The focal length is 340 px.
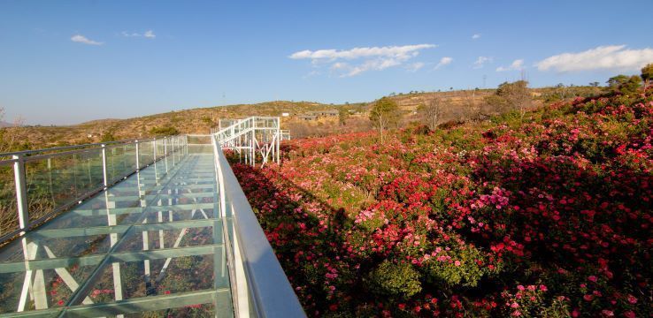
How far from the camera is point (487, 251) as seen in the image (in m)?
5.78

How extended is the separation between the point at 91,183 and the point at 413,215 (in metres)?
6.02

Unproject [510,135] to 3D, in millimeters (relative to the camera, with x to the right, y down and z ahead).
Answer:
(6166, -784, 11336)

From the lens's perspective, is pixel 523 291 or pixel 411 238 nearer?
pixel 523 291

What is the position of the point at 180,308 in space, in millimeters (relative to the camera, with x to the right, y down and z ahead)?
(-777, 801, 1811)

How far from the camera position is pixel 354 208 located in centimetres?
816

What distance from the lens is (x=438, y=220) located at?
730 centimetres

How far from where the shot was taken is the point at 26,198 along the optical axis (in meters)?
3.65

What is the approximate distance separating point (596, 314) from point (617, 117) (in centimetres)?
900

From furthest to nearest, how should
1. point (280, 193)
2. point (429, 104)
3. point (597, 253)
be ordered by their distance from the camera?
1. point (429, 104)
2. point (280, 193)
3. point (597, 253)

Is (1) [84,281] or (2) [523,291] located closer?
(1) [84,281]

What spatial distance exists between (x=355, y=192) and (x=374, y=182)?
41.3 inches

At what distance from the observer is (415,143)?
13.9 meters

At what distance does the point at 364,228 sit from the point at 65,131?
6545 centimetres

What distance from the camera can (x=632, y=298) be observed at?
3.77m

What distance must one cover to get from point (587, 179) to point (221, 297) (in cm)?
804

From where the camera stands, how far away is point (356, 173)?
10523 mm

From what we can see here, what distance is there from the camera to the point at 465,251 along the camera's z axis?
18.1 feet

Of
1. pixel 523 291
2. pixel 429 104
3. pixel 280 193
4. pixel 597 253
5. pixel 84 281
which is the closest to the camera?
pixel 84 281

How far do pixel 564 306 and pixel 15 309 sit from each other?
4.84 m

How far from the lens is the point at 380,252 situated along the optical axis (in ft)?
19.6

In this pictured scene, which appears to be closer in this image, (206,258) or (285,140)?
(206,258)

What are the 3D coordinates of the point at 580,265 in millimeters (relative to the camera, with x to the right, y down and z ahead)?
(3731, 1569, 4992)
